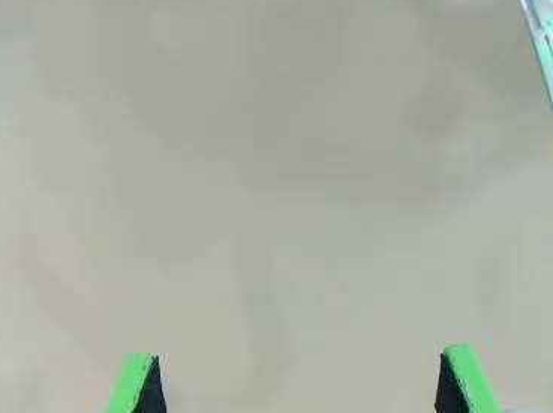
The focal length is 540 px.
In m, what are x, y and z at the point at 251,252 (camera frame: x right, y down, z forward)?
(-0.019, 0.033, 0.394)

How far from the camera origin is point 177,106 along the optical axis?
440 millimetres

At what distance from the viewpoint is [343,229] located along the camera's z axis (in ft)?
1.34

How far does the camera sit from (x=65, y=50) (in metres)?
0.46

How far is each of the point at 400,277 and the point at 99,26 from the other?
1.143 feet

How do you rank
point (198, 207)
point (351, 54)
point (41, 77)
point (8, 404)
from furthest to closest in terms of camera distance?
point (351, 54), point (41, 77), point (198, 207), point (8, 404)

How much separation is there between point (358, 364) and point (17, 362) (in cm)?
24.3

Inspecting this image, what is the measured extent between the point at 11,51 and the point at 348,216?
34.1 cm

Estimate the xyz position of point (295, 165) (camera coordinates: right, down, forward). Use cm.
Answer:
(1.5, -3.2, 42.7)

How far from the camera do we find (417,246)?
0.41 meters

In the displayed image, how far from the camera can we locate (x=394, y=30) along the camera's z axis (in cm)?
49.9

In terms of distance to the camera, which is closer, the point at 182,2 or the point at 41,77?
the point at 41,77

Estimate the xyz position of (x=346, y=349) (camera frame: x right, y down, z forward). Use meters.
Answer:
(0.049, 0.100, 0.371)

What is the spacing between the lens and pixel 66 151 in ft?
1.36

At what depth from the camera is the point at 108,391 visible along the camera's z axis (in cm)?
34.4

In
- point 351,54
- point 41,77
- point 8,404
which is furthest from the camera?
point 351,54

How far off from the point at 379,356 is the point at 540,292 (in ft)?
0.48

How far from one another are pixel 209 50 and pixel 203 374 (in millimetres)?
277

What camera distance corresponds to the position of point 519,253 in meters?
0.41

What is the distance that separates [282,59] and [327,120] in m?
0.07

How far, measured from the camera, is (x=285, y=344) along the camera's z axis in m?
0.37

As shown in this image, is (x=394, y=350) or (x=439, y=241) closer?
(x=394, y=350)

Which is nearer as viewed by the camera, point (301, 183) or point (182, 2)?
point (301, 183)
